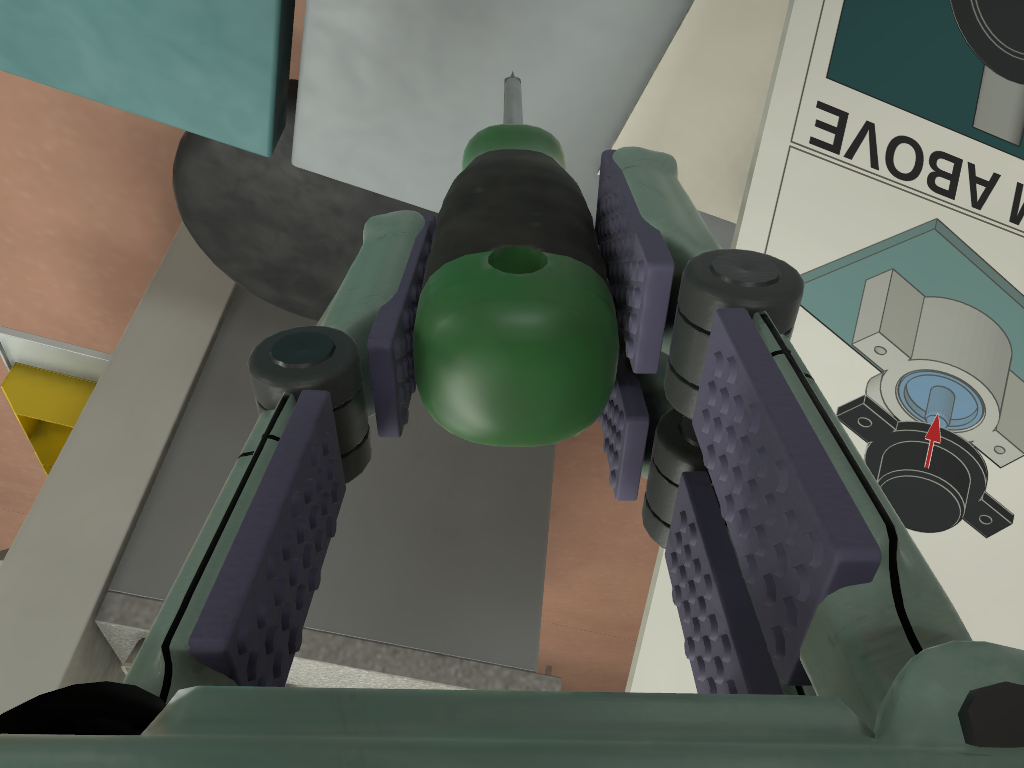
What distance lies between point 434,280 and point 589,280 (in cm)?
2.3

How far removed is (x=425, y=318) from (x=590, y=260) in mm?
28

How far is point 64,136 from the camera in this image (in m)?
1.414

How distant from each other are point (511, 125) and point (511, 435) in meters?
0.096

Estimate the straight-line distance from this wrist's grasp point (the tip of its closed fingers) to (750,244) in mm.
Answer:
97

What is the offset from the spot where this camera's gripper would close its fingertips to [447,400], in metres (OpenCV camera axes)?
(-0.010, 0.018, -0.023)

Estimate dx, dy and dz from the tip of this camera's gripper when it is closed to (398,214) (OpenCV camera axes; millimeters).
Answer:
(-22, -17, 5)

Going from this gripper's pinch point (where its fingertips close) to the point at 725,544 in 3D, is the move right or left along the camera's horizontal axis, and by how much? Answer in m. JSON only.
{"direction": "right", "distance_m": 0.026}

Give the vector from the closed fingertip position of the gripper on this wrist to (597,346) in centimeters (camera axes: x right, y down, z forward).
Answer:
(1.2, 1.0, -2.7)

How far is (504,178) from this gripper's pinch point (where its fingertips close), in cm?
2.4

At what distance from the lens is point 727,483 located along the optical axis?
3.11 inches

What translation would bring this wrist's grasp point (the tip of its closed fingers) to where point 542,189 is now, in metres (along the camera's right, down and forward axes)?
(0.005, -0.021, 0.002)

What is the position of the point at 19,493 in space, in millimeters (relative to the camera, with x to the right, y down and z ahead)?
(-2139, 475, 3076)

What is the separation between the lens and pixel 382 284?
4.43 inches

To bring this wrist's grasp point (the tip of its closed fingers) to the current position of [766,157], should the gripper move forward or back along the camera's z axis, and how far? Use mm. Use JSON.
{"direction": "forward", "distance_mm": 70}

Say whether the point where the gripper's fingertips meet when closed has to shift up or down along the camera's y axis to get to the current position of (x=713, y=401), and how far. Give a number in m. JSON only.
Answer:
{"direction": "down", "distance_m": 0.018}

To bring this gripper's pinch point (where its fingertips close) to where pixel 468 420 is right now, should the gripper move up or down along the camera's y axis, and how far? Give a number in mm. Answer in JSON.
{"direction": "down", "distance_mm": 21}

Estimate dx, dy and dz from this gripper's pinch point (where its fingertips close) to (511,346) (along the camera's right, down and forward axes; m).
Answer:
(-0.001, 0.010, -0.031)

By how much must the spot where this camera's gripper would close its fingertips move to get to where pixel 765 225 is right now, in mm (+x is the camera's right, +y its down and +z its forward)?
(71, -29, 69)

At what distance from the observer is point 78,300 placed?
1864mm
